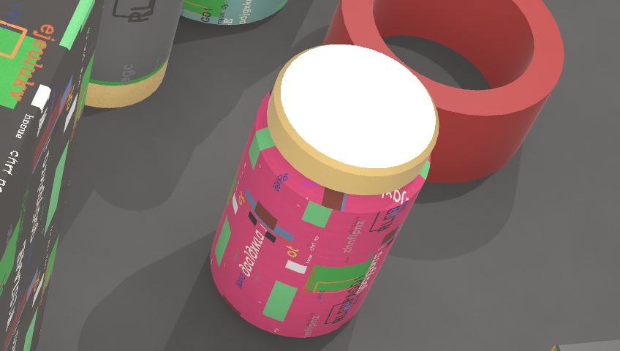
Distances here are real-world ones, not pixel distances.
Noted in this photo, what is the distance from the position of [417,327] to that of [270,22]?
0.174 metres

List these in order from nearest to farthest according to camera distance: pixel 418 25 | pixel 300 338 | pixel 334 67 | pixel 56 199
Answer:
pixel 56 199, pixel 334 67, pixel 300 338, pixel 418 25

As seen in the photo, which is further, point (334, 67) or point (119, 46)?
point (119, 46)

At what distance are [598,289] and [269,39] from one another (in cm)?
19.0

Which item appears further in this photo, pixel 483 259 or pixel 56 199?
pixel 483 259

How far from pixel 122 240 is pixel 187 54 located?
0.364ft

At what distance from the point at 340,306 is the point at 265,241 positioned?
4.8 cm

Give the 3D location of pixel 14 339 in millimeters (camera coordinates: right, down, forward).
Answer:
(-94, 52, 449)

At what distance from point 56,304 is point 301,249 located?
0.104 metres

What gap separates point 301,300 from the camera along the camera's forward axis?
54.0 cm

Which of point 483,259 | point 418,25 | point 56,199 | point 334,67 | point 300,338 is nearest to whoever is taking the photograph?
point 56,199

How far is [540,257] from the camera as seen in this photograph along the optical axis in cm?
62.6

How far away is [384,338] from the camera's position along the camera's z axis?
1.899 feet

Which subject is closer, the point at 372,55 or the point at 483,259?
the point at 372,55

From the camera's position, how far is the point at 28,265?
420mm

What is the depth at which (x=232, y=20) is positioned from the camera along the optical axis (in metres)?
0.655

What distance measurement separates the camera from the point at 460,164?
629mm

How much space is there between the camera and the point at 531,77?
62.4 cm

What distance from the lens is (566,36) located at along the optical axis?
720 millimetres

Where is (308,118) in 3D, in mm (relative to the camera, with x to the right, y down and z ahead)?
(0, -20, 491)

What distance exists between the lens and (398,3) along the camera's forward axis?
0.669 meters

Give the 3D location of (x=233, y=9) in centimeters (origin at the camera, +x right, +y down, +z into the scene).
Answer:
(-3.5, -7.6, 64.9)

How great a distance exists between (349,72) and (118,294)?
133mm
